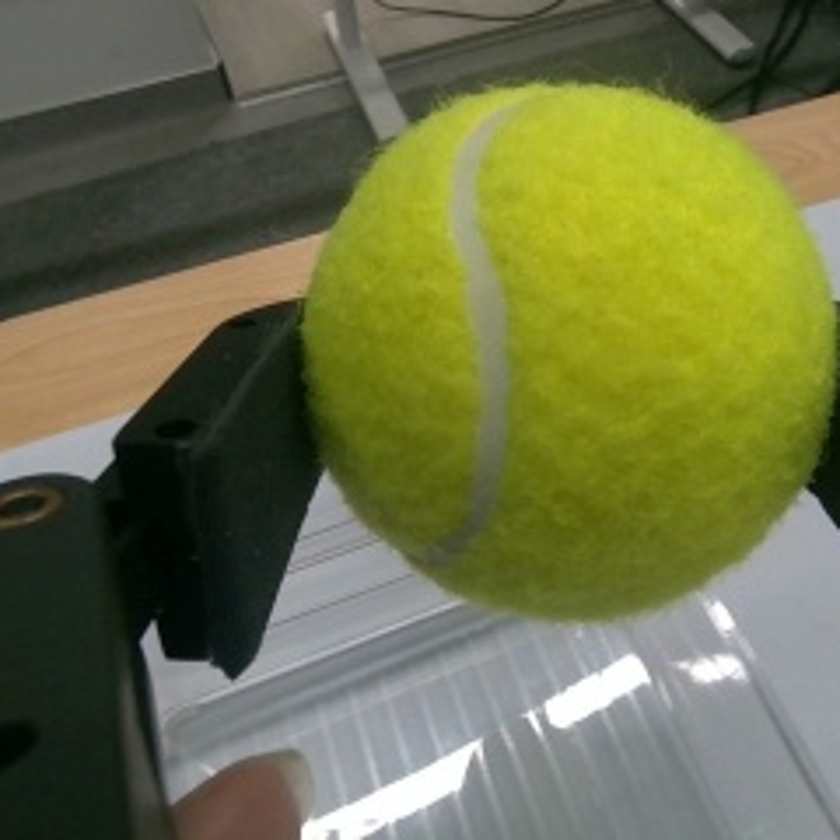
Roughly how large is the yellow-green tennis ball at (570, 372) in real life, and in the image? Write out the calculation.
True span ≈ 6.4 cm
Opposite edges: (570, 89), (570, 617)
Span in the image = 617 - 89 = 528 px
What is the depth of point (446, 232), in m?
0.082
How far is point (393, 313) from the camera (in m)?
0.085
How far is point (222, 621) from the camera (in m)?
0.080
